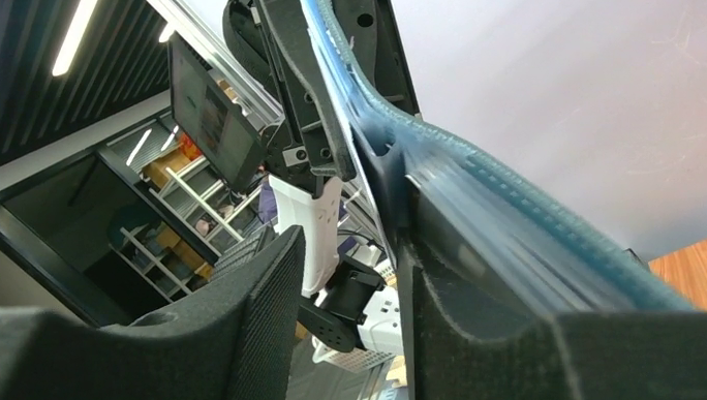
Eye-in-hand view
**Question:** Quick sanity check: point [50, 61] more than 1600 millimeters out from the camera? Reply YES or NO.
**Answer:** YES

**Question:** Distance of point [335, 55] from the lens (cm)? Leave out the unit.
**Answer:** 12.6

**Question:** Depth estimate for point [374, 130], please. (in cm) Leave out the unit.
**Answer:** 11.5

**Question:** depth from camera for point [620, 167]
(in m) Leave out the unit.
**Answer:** 0.604

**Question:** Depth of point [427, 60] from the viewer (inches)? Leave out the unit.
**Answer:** 24.5

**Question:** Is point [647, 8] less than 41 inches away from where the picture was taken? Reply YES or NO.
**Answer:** YES

